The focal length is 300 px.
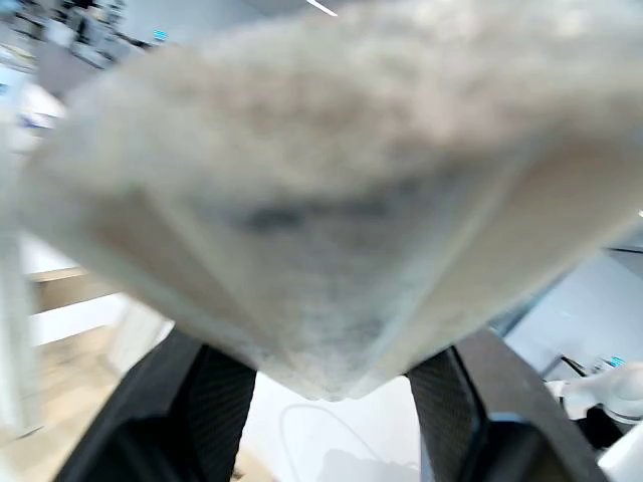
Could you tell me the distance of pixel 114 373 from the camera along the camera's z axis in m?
0.284

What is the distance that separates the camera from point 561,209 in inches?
1.48

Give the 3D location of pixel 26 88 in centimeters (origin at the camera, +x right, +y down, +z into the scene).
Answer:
(-39.1, -22.5, 38.5)

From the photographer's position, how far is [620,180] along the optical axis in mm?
34

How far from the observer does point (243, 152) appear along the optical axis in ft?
0.123

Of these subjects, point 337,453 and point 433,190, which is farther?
point 337,453

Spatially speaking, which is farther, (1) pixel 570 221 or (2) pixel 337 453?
(2) pixel 337 453

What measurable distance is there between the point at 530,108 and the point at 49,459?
311 millimetres

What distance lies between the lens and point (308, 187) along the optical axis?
0.035 metres

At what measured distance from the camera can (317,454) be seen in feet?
1.234

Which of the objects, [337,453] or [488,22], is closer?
[488,22]

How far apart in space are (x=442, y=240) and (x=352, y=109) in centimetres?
1.9

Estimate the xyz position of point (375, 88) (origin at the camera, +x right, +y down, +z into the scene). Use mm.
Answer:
(6, -20, 36)

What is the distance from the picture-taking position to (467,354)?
0.195ft

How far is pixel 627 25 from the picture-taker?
0.107 feet

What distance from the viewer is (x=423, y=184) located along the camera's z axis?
3.5cm

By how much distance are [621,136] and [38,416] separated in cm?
32.9

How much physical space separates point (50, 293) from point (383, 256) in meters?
0.236

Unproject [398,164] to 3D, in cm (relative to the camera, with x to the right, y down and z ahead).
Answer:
(0.8, -1.1, 3.4)

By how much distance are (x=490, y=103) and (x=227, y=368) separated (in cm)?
6.7
